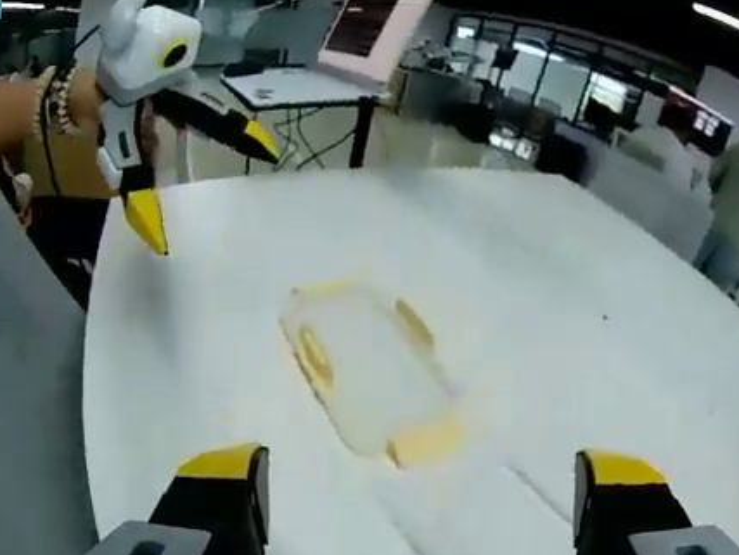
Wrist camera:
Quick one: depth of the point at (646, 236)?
78.8 centimeters.
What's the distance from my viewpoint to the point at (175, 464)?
20.3 centimeters.
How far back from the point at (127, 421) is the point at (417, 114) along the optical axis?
475.7 centimeters.
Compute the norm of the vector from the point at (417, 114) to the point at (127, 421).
543.9 centimeters.
